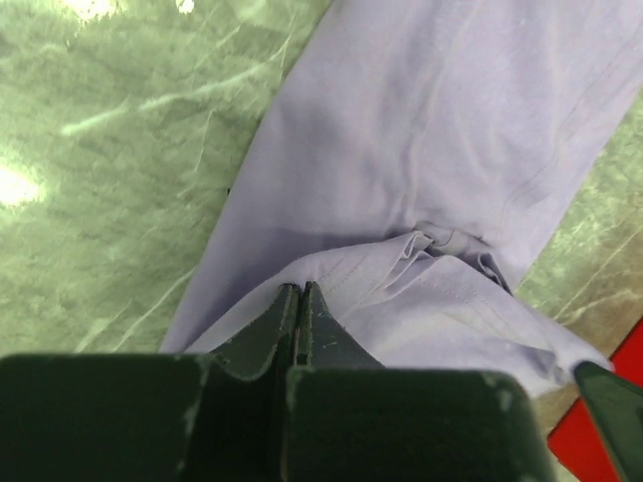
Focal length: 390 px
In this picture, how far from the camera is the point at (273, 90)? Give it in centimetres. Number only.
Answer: 17.3
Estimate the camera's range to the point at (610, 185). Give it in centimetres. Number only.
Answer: 31.2
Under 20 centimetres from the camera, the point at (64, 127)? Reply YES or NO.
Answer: YES
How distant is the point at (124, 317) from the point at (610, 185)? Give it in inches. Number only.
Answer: 14.2
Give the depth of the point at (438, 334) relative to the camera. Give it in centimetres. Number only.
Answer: 23.2
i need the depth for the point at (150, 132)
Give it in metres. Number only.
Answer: 0.159
